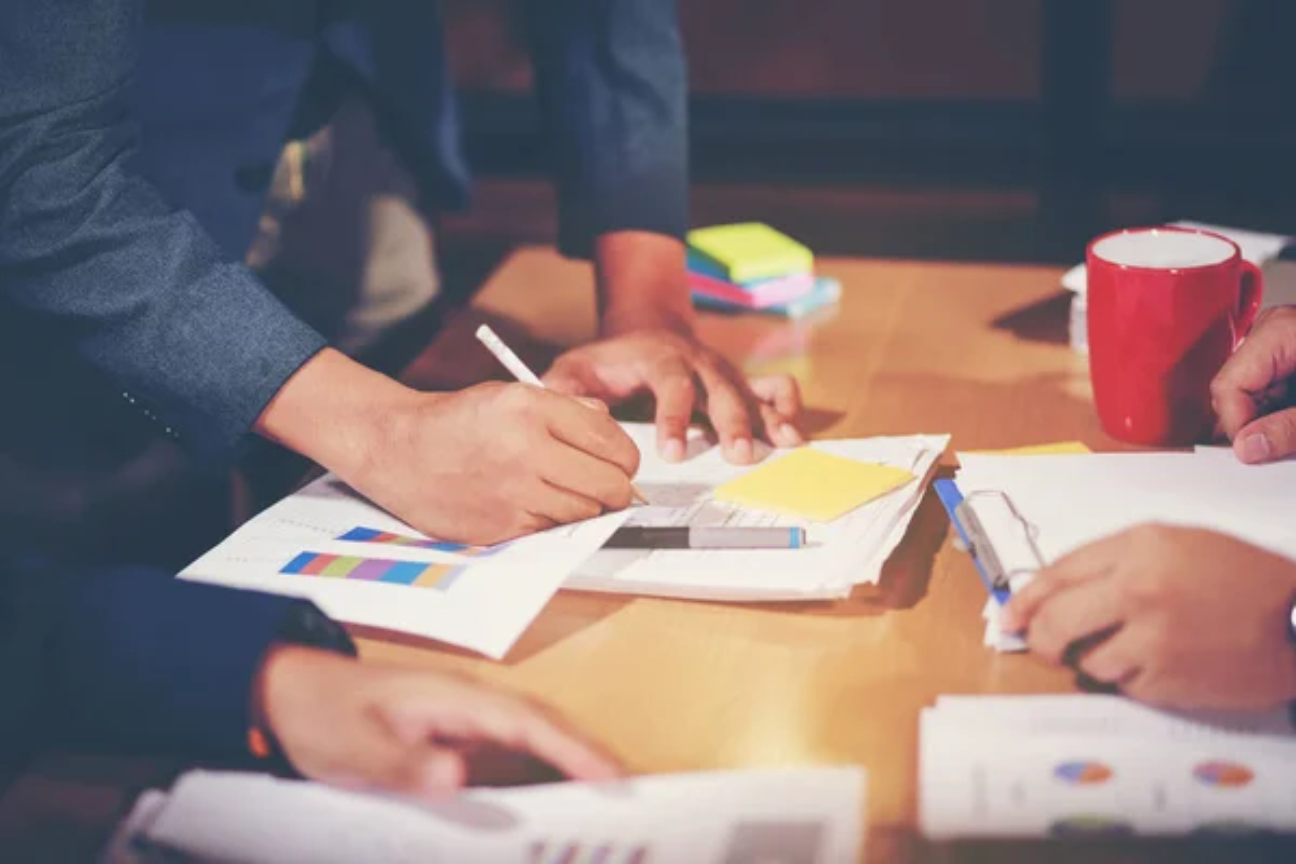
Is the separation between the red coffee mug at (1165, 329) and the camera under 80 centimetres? No.
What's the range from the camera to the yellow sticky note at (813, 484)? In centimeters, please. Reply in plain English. Along the camera's viewing axis, the yellow sticky note at (813, 484) is 111.8 centimetres out.
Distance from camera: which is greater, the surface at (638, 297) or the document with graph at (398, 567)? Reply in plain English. Given the surface at (638, 297) and the document with graph at (398, 567), the farther one from the lens is the surface at (638, 297).
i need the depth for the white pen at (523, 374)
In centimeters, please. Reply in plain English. The white pen at (523, 374) sits 119.8 centimetres from the camera.
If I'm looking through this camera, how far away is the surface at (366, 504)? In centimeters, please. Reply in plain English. The range from the camera to the surface at (366, 504) is 113.5 centimetres.
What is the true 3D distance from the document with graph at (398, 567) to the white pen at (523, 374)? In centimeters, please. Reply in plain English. The document with graph at (398, 567) and the white pen at (523, 374) are 17.7 centimetres apart.
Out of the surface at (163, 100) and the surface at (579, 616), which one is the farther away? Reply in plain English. Between the surface at (163, 100) and the surface at (579, 616), the greater distance from the camera belongs to the surface at (163, 100).
